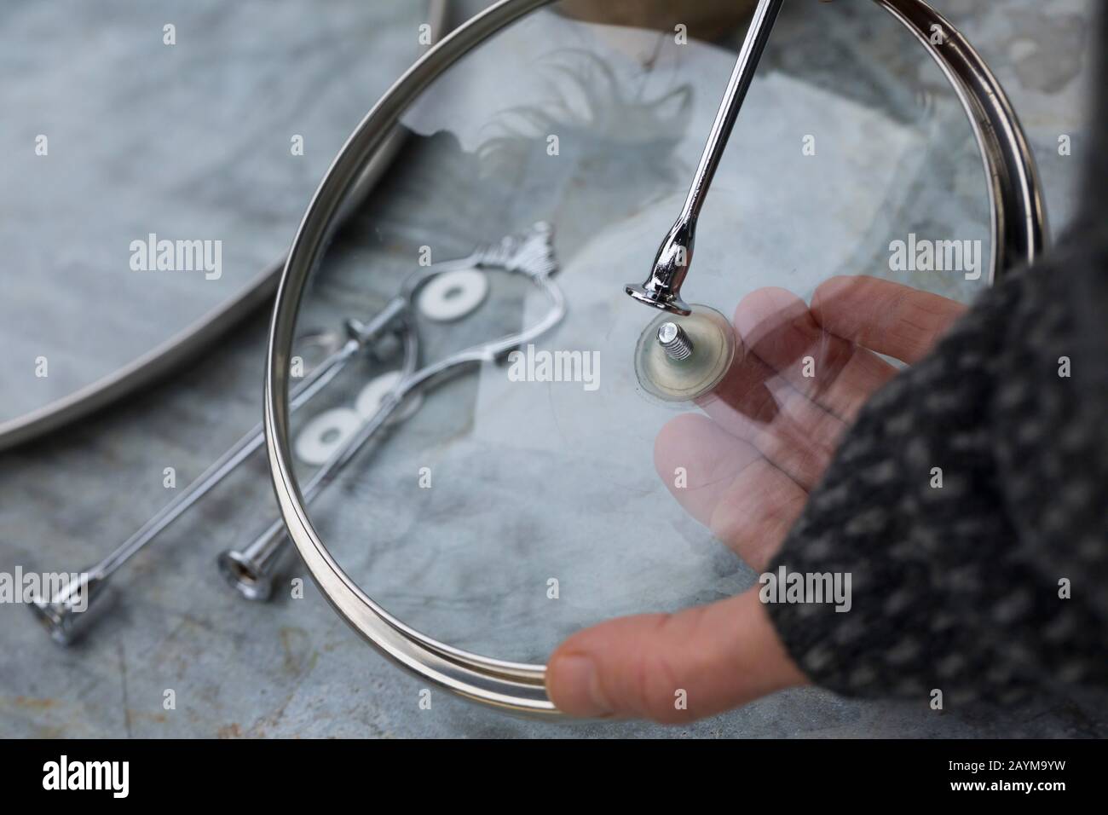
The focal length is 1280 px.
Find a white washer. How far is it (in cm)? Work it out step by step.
Location: (453, 294)
Edge pixels: (419, 309), (487, 280)
Size in the image = √((487 - 419)² + (309 - 280)²) = 74 px
True size ≈ 2.2 cm
Distance = focal length · true size / size in the image = 1280 · 2.2 / 74 = 38.1 cm
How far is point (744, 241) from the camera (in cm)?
30.5
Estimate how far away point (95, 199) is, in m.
0.434
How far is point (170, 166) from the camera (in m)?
0.439
